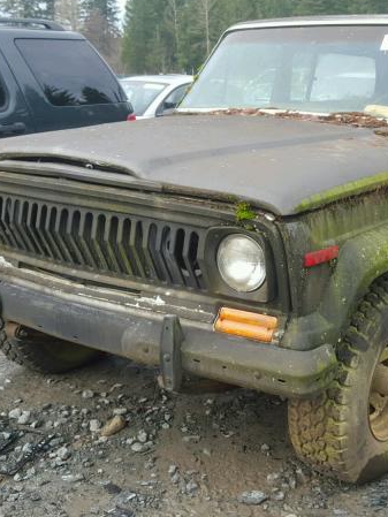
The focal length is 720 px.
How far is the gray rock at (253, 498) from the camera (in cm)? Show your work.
Endpoints: (239, 497), (268, 497)
Physical size: about 11.9 cm
Size in pixels = 268 - 239 = 29 px
Distance from the camera = focal length * physical size / size in pixels = 720 * 11.9 / 29 = 295.4 cm
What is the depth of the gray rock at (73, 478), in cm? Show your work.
Endpoints: (61, 479), (84, 477)
Physical size: about 9.7 cm
Size in pixels = sqrt((84 - 61)^2 + (479 - 477)^2) = 23 px
Distance from the camera = focal length * physical size / size in pixels = 720 * 9.7 / 23 = 303.7 cm
